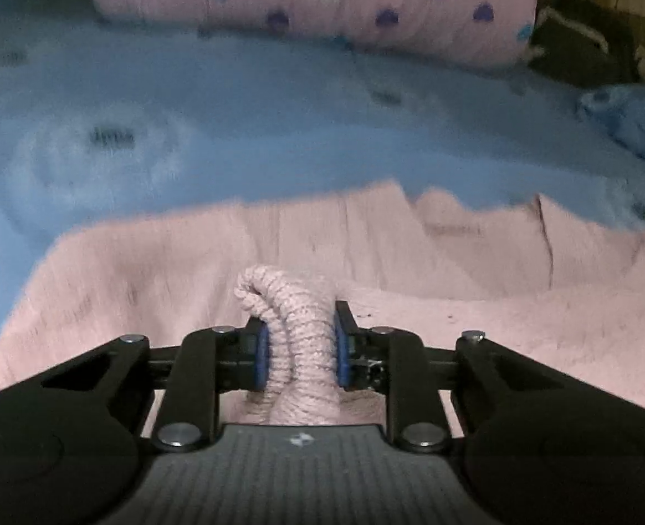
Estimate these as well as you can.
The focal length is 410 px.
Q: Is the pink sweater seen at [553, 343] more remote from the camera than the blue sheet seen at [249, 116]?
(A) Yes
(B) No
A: B
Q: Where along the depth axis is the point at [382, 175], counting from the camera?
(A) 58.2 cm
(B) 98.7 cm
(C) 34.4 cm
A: C
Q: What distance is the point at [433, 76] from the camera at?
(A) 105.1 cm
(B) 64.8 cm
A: B
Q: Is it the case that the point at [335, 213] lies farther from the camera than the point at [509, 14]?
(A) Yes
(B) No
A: B
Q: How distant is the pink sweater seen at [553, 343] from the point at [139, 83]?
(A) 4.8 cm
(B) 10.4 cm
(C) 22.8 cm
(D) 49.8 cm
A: D
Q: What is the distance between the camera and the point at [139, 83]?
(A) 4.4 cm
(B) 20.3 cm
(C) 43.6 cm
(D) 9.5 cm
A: C
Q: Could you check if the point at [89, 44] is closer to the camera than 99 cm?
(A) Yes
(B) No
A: A
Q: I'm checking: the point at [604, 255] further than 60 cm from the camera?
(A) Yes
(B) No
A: B
